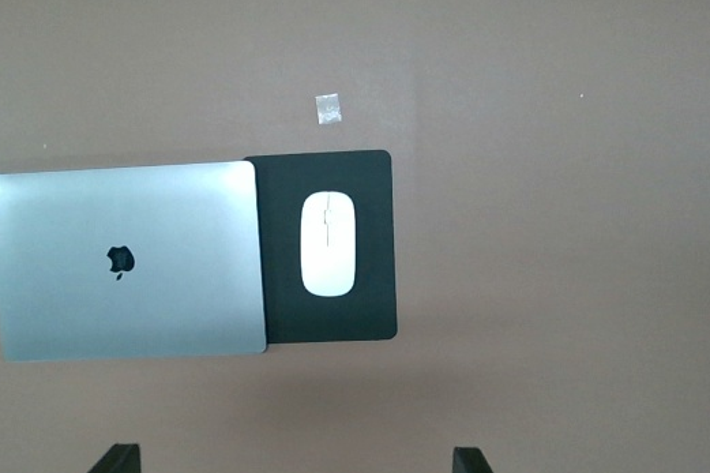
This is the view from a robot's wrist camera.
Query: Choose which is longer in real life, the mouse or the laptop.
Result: laptop
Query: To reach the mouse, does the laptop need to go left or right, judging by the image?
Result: right
